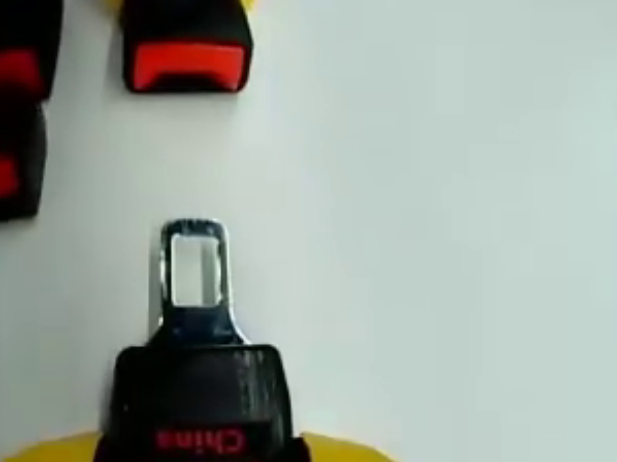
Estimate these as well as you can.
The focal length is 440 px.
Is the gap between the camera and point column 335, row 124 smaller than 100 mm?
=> No
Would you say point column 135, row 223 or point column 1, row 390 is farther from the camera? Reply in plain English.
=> That's point column 135, row 223.
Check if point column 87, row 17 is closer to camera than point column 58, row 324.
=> No
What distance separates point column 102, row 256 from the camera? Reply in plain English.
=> Point column 102, row 256 sits about 144 mm away.
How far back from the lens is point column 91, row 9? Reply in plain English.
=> 188 mm.
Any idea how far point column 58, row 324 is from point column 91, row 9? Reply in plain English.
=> They're about 165 mm apart.
